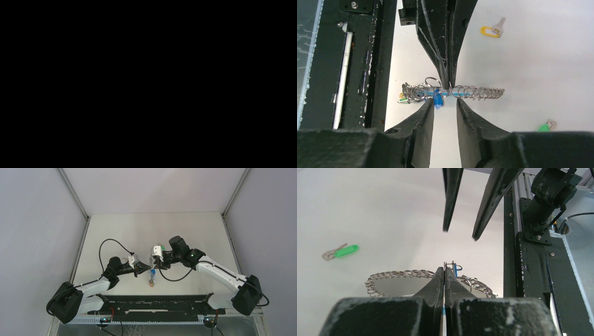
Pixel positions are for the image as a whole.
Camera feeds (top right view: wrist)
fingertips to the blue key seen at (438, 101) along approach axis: 2cm.
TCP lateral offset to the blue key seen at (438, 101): 1cm left.
